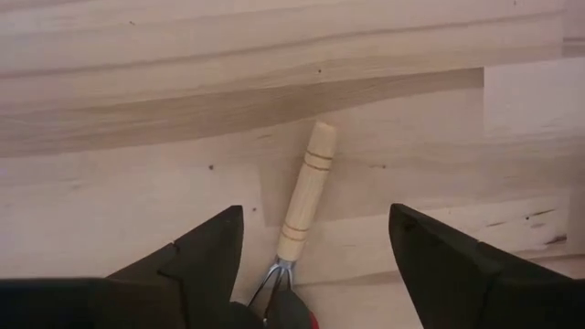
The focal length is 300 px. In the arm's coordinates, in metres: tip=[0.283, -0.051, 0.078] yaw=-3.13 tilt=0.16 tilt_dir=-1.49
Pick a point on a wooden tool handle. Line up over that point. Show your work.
Wooden tool handle: at (320, 152)
Where the gripper would land: (308, 170)
Error right in the image ≈ 0.007 m
Error up in the image ≈ 0.012 m
Image right, in the arm's axes = (cos(yaw), sin(yaw)) = (cos(-3.13), sin(-3.13)) = (-1.000, -0.012)
Image up, in the arm's axes = (-sin(yaw), cos(yaw)) = (0.012, -1.000)
Move = error right × image right + error up × image up = 0.007 × (-1.000, -0.012) + 0.012 × (0.012, -1.000) = (-0.007, -0.012) m
Goal = tip + move = (0.283, -0.051) + (-0.007, -0.012) = (0.276, -0.063) m
Distance to move = √((-0.007)² + (-0.012)²) = 0.014 m
Lined up before the move (within 0.02 m)? 0.014 < 0.02, so yes
